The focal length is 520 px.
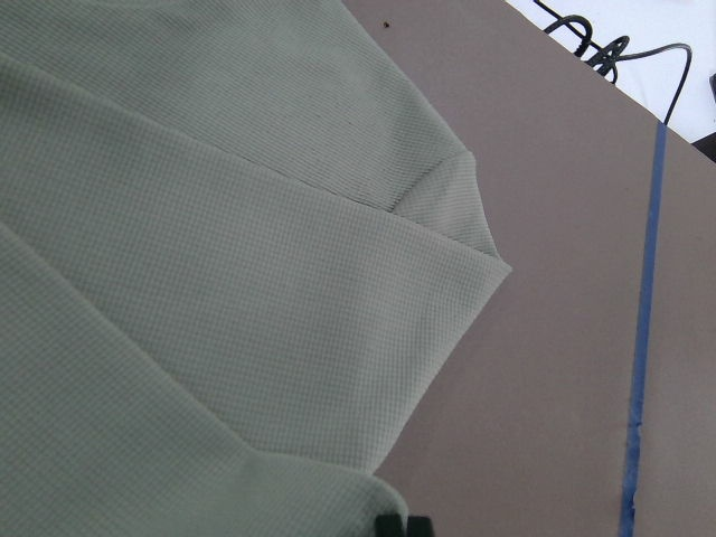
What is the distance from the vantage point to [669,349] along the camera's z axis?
31.6 cm

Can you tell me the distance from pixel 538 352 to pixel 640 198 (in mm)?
150

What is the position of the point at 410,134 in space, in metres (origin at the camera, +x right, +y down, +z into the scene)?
(0.026, -0.069, 0.269)

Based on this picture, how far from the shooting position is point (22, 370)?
0.167 metres

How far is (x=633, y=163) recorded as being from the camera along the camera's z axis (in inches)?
13.83

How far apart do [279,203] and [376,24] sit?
4.96 inches

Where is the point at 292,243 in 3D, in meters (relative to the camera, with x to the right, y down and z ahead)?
(-0.029, -0.010, 0.223)

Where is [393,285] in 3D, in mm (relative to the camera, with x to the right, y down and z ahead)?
(16, 9, 240)

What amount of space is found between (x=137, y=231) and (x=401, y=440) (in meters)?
0.137

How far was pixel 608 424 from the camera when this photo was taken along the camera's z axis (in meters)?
0.277

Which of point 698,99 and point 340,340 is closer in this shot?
point 340,340

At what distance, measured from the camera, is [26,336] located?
0.170m

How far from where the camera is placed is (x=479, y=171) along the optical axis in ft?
0.934

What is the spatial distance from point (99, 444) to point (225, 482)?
4.5 centimetres

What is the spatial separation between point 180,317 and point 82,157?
0.231ft

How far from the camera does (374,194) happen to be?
24.9 cm

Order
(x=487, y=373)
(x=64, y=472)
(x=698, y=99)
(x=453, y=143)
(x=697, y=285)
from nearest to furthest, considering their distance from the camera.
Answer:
(x=64, y=472), (x=487, y=373), (x=453, y=143), (x=697, y=285), (x=698, y=99)

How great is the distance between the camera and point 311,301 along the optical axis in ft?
0.719

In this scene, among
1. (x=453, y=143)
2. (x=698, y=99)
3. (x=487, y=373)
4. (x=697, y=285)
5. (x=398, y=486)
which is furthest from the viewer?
(x=698, y=99)

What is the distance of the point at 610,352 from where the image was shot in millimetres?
293

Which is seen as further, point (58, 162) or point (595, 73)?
point (595, 73)

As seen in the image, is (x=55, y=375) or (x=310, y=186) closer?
(x=55, y=375)

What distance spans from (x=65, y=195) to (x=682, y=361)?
0.344m
